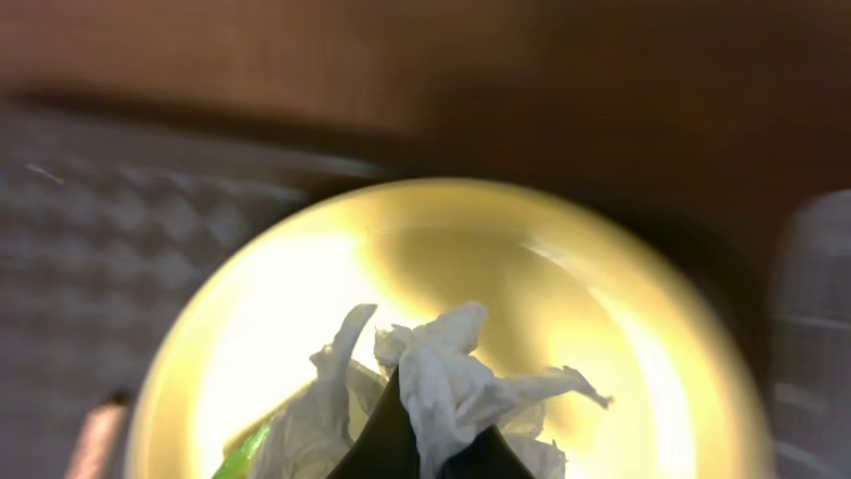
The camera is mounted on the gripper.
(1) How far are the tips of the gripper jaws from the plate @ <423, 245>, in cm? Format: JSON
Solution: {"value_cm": 5.4}
